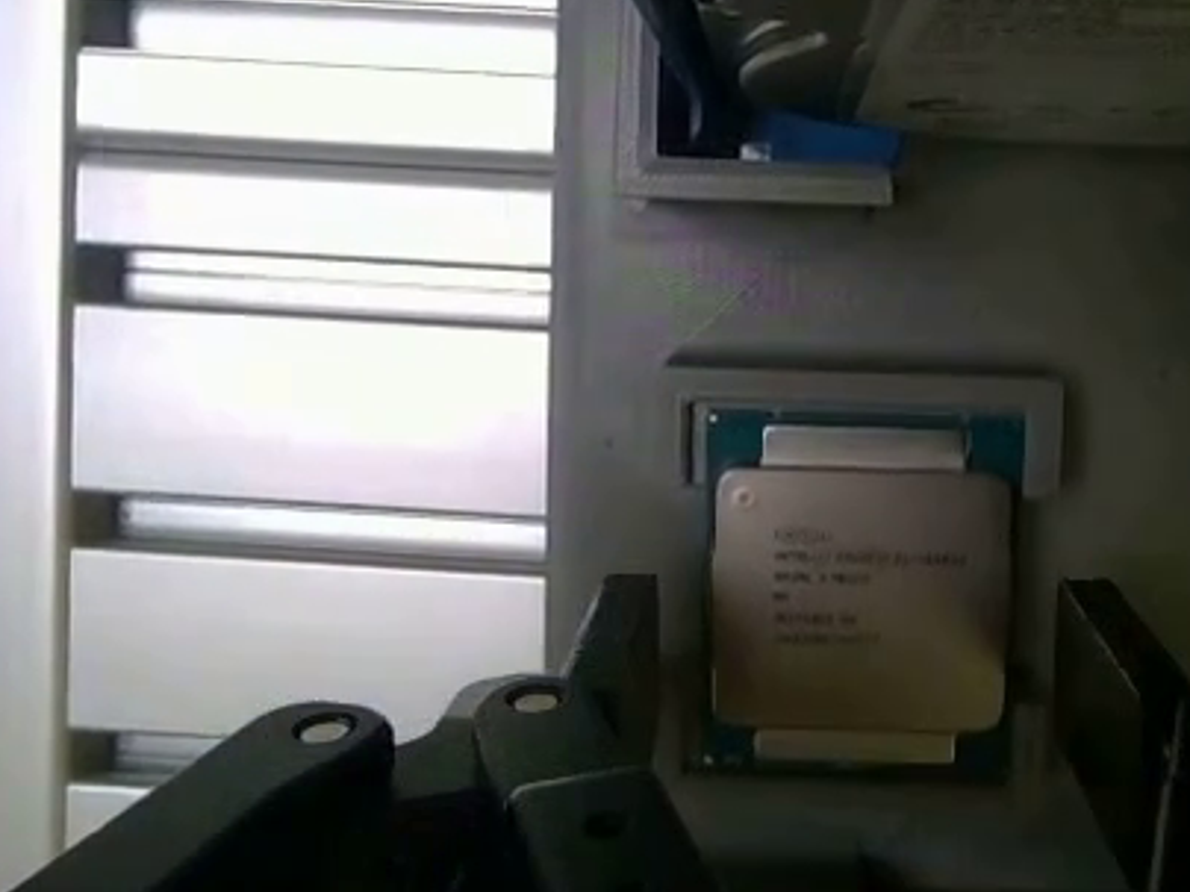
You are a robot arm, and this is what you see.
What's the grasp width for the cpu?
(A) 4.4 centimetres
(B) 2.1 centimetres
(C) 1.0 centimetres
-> A
